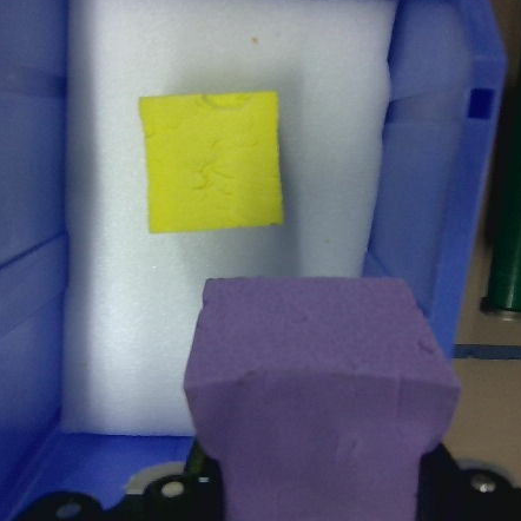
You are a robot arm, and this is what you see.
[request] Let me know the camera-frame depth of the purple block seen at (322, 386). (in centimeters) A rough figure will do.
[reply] Approximately 12 cm
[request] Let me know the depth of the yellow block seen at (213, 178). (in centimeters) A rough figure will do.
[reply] Approximately 24 cm
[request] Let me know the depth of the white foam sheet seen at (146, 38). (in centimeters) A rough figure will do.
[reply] Approximately 29 cm
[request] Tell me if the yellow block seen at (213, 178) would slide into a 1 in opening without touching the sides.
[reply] No
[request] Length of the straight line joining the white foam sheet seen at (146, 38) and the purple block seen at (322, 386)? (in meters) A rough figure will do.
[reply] Approximately 0.23 m
